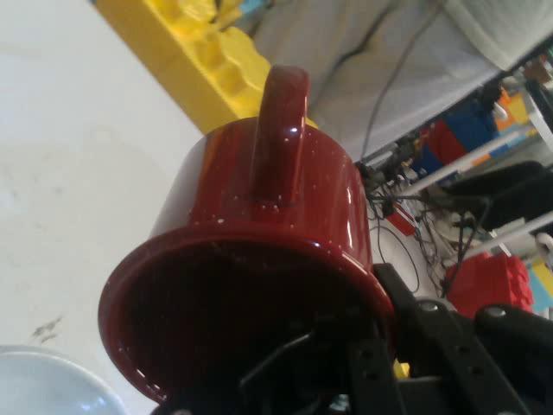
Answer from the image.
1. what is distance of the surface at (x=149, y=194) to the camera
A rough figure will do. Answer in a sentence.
I'd estimate 507 millimeters.
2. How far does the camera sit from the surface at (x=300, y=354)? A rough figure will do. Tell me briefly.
Depth: 130 millimeters.
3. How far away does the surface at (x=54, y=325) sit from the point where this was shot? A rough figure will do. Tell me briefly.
Depth: 375 millimeters.
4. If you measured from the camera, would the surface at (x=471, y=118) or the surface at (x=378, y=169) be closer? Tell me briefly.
The surface at (x=378, y=169).
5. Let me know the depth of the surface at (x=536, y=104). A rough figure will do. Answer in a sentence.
It's about 2261 millimeters away.
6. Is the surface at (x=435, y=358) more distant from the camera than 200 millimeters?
No.
